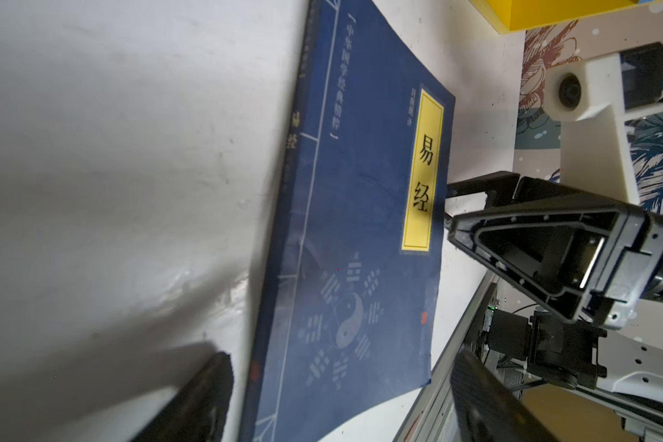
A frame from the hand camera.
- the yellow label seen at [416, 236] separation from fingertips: 10 cm
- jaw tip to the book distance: 5 cm
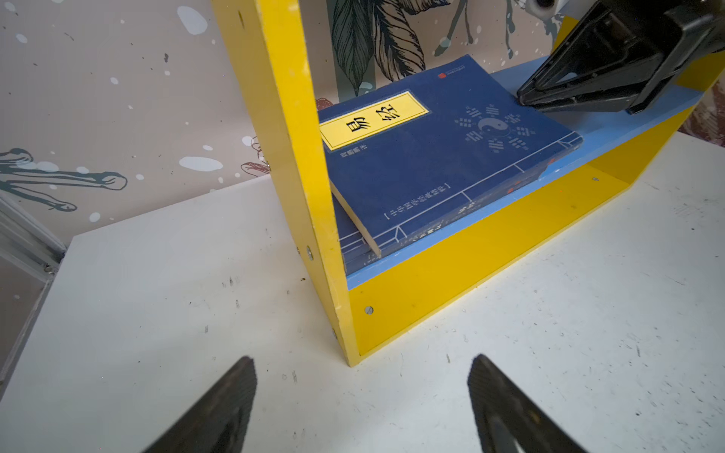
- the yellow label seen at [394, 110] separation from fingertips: 20 cm
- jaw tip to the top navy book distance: 17 cm
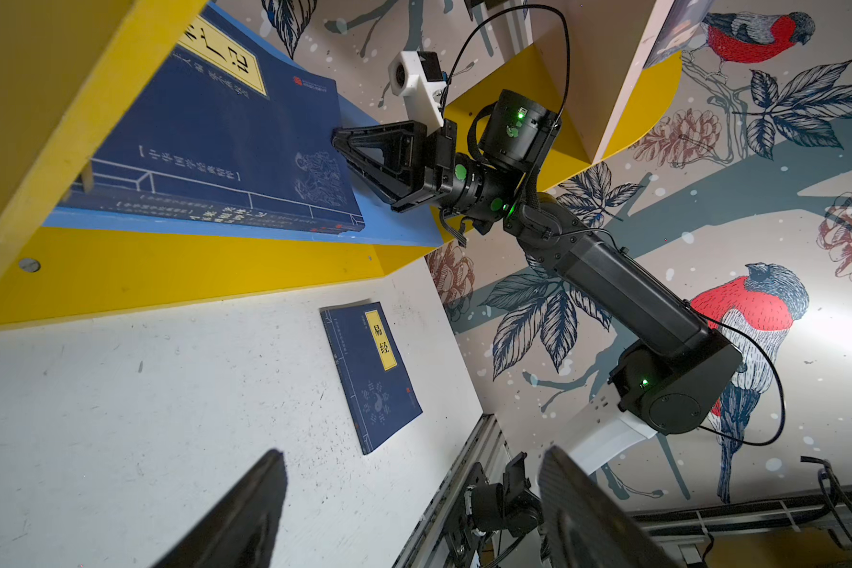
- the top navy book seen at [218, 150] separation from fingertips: 18 cm
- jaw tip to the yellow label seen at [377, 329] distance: 44 cm
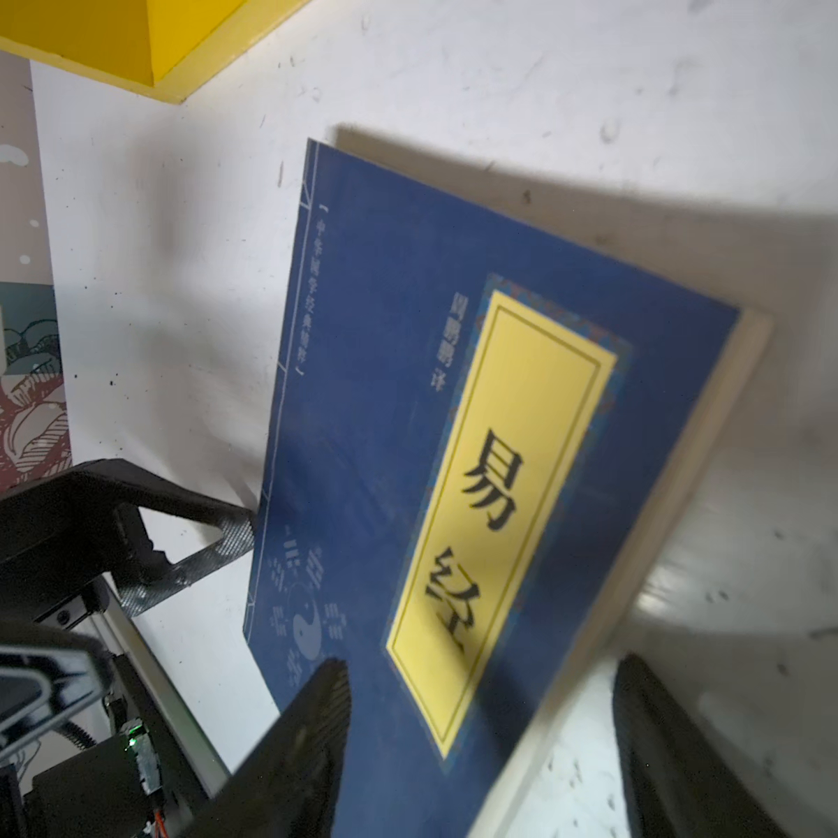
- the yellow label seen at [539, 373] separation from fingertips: 6 cm
